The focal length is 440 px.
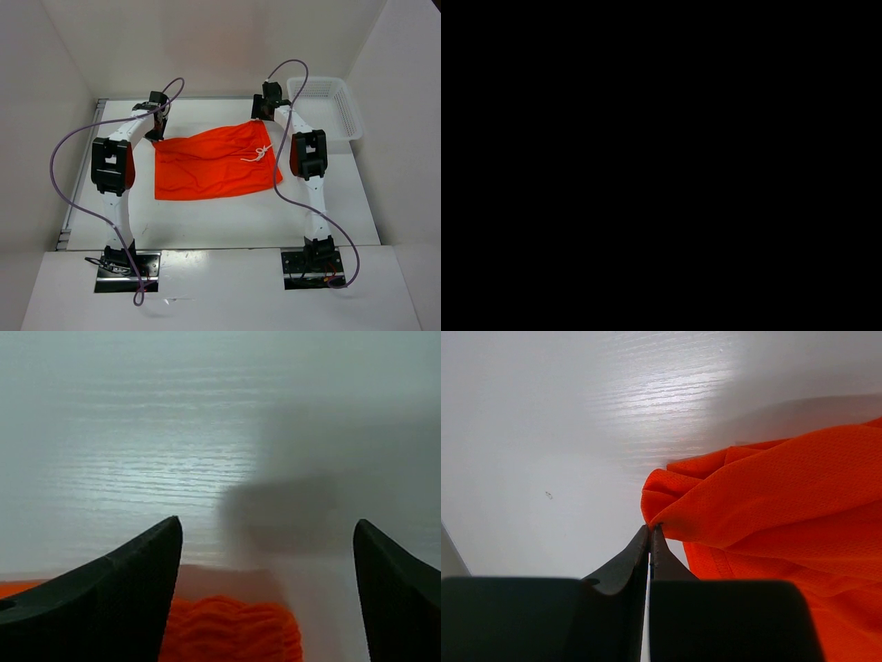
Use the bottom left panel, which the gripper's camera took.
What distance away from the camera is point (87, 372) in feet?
0.606

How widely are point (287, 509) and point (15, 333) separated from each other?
0.137 metres

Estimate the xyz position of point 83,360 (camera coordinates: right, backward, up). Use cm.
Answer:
(-5.7, -18.5, 5.6)

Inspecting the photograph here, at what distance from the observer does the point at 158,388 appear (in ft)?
0.580

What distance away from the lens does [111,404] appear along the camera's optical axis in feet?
0.604

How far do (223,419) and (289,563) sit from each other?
0.063 meters

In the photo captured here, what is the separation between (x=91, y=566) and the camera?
4.14 inches

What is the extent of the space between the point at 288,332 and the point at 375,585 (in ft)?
0.325

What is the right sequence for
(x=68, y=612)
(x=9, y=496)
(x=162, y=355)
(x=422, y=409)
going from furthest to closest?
(x=9, y=496), (x=162, y=355), (x=422, y=409), (x=68, y=612)

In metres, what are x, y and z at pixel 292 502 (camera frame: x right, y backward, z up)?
(0.028, -0.168, -0.003)

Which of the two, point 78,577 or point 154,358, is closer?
point 78,577

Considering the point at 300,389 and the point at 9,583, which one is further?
the point at 9,583

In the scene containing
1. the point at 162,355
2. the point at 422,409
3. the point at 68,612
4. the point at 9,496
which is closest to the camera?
the point at 68,612

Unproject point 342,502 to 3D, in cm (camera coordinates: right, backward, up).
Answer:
(4.6, -16.2, -0.3)

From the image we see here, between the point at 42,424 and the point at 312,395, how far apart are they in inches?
4.56

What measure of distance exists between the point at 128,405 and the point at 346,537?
0.339 feet

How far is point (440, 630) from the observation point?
6.4 cm

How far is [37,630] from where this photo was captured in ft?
0.228

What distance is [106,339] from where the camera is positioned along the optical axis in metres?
0.180

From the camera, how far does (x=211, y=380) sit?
0.170 meters

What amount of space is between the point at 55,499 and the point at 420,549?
0.154m

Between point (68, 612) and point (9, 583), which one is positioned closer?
point (68, 612)

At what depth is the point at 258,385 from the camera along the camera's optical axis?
0.165 metres
